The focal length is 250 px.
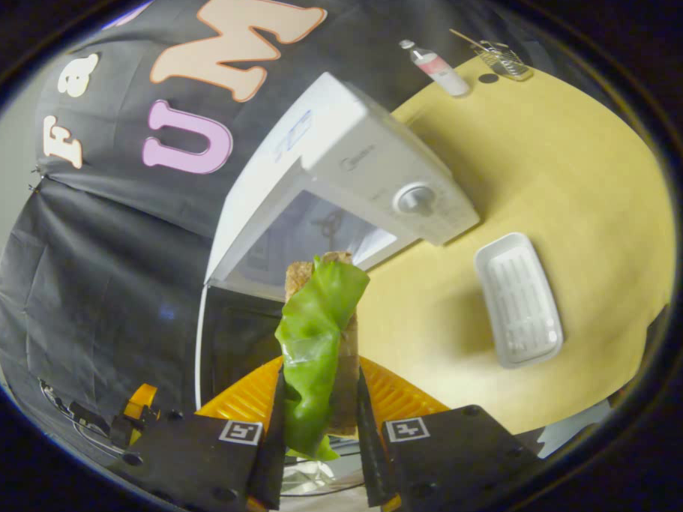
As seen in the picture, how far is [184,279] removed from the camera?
0.84m

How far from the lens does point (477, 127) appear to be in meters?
0.33

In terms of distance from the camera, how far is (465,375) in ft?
0.80

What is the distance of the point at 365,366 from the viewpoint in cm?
12.4

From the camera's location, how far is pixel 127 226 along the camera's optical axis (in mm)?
715

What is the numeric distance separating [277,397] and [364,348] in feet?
1.07

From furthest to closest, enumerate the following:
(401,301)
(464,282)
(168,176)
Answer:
(168,176), (401,301), (464,282)

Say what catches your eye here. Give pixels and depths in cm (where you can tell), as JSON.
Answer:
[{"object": "white microwave oven", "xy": [354, 163], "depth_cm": 19.8}, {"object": "white ribbed tray", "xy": [517, 298], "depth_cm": 21.9}, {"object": "pale wood-grain bench", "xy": [557, 178]}, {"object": "wire basket", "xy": [501, 57]}, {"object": "food", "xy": [317, 336], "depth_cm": 10.5}, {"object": "small bottle", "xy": [435, 67]}]

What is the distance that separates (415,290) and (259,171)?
0.32 m

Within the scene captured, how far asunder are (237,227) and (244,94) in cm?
41.9

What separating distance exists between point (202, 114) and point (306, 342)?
670mm

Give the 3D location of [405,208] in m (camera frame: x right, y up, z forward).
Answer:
(0.070, 0.059, 0.249)

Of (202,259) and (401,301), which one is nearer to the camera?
(401,301)

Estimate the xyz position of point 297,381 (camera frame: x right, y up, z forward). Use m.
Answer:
(-0.019, -0.066, 0.095)

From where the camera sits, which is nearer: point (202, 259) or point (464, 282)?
point (464, 282)

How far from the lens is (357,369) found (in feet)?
0.38

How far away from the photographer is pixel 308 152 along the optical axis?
0.21 meters

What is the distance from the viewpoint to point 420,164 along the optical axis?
0.20m
